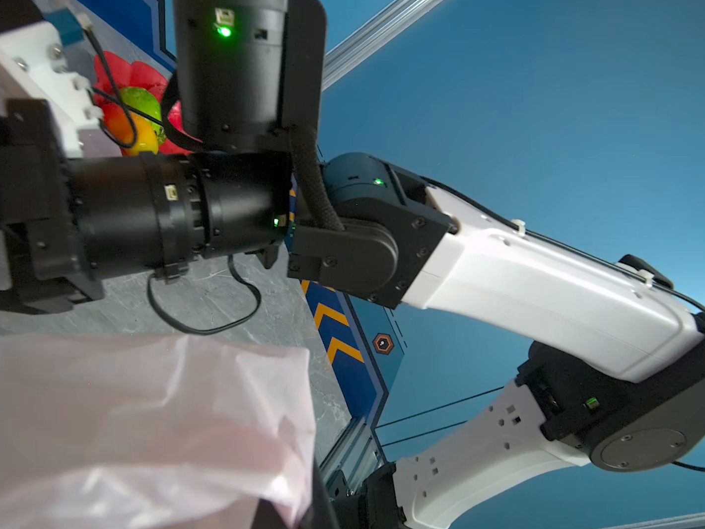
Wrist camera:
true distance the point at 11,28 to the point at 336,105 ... 0.766 meters.
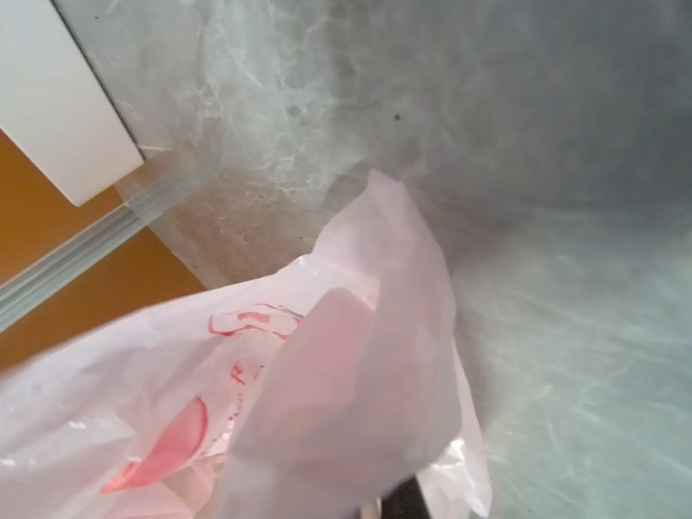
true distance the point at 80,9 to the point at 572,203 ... 0.237 meters.
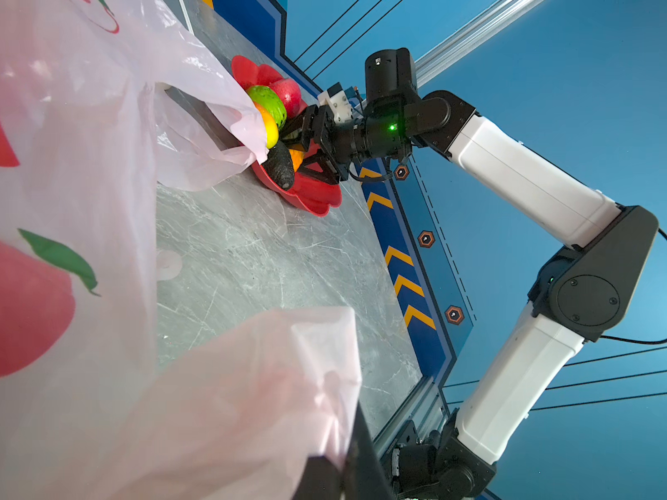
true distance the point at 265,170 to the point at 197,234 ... 0.124 meters.
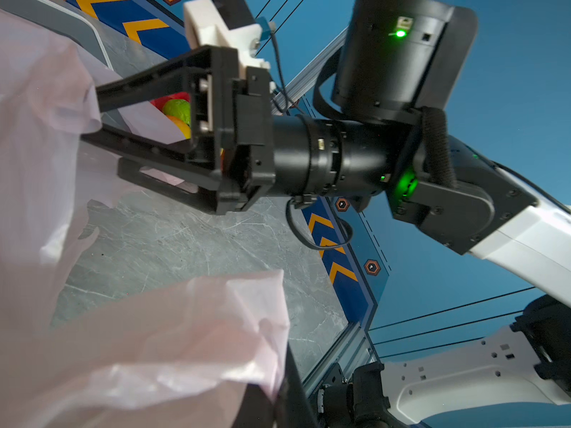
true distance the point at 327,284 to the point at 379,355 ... 0.251 meters.
